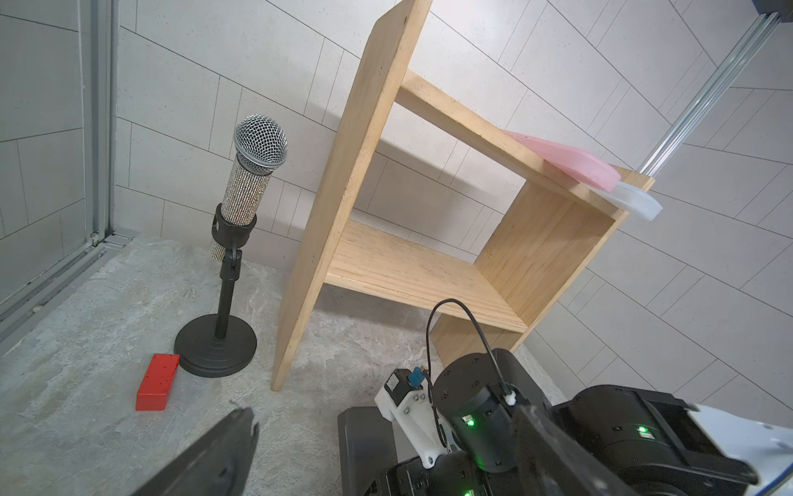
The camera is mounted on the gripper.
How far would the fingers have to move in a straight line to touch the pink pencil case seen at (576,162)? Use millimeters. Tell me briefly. Estimated at 321 millimetres.
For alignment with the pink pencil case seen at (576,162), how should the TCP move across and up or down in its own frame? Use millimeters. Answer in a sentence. Shift 204 millimetres right and 42 millimetres up.
